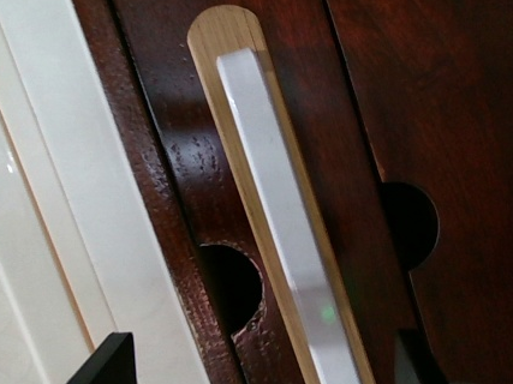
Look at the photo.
1. Estimate the sideways and vertical offset of the handle seen at <279, 198> from the gripper's line of sight. Give it in mm. Don't use digits.
right: seven millimetres, up: forty-two millimetres
2. Quick one: depth of the handle seen at <279, 198>? Give it in mm. Don't use digits.
one hundred fifty-nine millimetres
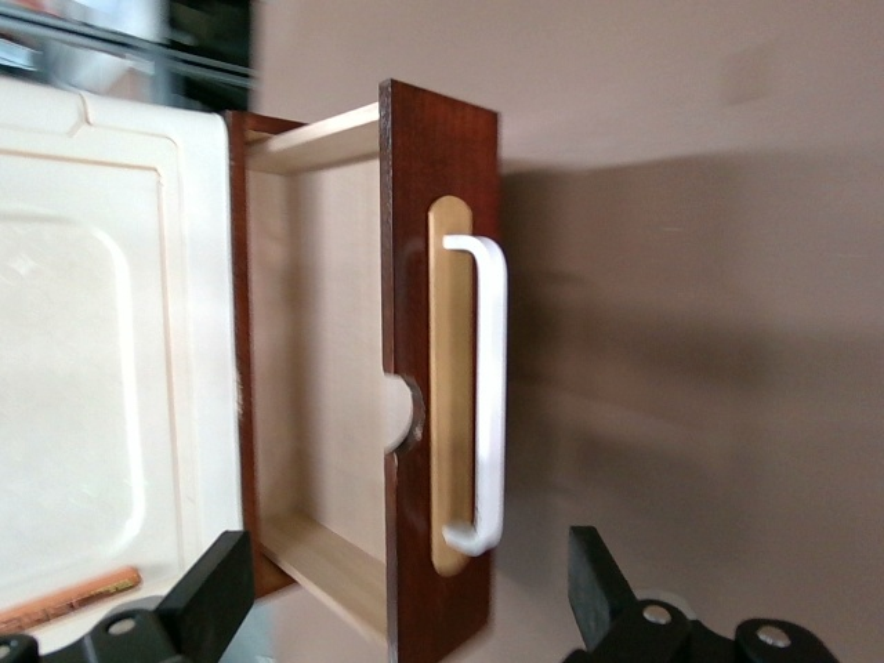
3. Estimate the sideways and vertical offset of the white bar handle seen at <488, 387> from the gripper's line of sight. Give it in mm. Don't use digits.
right: thirty-five millimetres, up: eight millimetres
4. Quick one: depth of the white bar handle seen at <488, 387>? Give it in mm. Don't use digits.
two hundred seventy-eight millimetres
